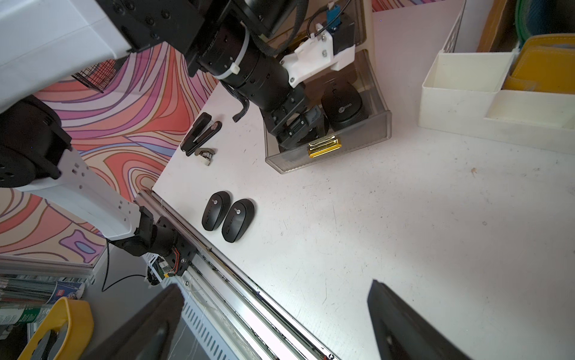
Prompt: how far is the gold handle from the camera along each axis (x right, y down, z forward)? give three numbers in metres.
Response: [0.070, -0.050, 0.331]

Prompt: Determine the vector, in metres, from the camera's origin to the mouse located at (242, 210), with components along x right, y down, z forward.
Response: [-0.078, 0.065, 0.448]

